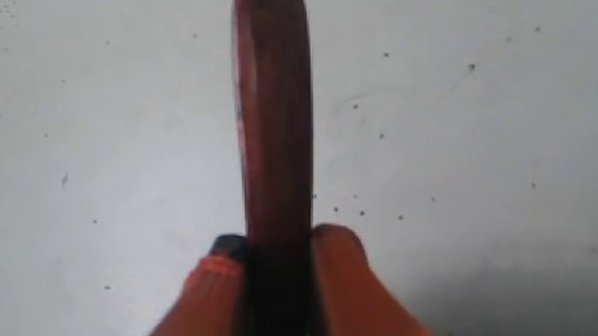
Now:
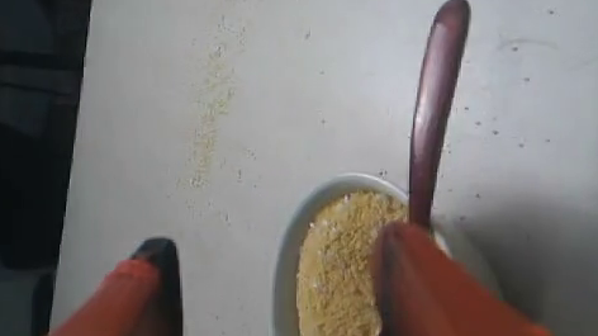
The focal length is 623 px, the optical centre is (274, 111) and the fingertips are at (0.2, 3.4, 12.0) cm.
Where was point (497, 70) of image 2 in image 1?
[341, 137]
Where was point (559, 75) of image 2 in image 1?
[419, 118]
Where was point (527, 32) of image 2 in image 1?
[365, 84]
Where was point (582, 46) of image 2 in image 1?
[434, 78]
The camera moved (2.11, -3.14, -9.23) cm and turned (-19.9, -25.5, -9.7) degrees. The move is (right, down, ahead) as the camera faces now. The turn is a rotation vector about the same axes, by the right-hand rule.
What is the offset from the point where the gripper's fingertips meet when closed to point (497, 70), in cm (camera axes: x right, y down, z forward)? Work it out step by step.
In image 1: (341, 137)
Lens distortion: small
Without the rotation = (341, 137) rotated by (19.9, 25.5, 9.7) degrees = (685, -62)
Disparity in x = 685 - 497 = 188 px
Pixels from centre = 685 - 274 = 411 px
Depth = (focal length * move right - pixels from centre * move ahead) / disparity = (623 * 2.11 - 411 * (-9.23)) / 188 = (1314.53 - (-3793.53)) / 188 = 5108.06 / 188 = 27.2 cm
Right of the camera = (x - centre x) * depth / focal length = (497 - 274) * 27.2 / 623 = 9.7 cm
Down from the camera = (y - centre y) * depth / focal length = (70 - 111) * 27.2 / 623 = -1.8 cm
Offset = (right, down, depth) - fingertips = (9.7, -1.8, 27.2) - (0.2, 3.4, 12.0) = (9.5, -5.2, 15.2) cm
Between the fingers? no
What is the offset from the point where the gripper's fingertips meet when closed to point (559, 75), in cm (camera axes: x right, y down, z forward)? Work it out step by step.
In image 1: (419, 118)
Lens distortion: small
Without the rotation = (419, 118) rotated by (19.9, 25.5, 9.7) degrees = (812, -75)
Disparity in x = 812 - 559 = 253 px
Pixels from centre = 812 - 274 = 538 px
Depth = (focal length * move right - pixels from centre * move ahead) / disparity = (623 * 2.11 - 538 * (-9.23)) / 253 = (1314.53 - (-4965.74)) / 253 = 6280.27 / 253 = 24.8 cm
Right of the camera = (x - centre x) * depth / focal length = (559 - 274) * 24.8 / 623 = 11.3 cm
Down from the camera = (y - centre y) * depth / focal length = (75 - 111) * 24.8 / 623 = -1.4 cm
Offset = (right, down, depth) - fingertips = (11.3, -1.4, 24.8) - (0.2, 3.4, 12.0) = (11.1, -4.8, 12.8) cm
Between the fingers? no
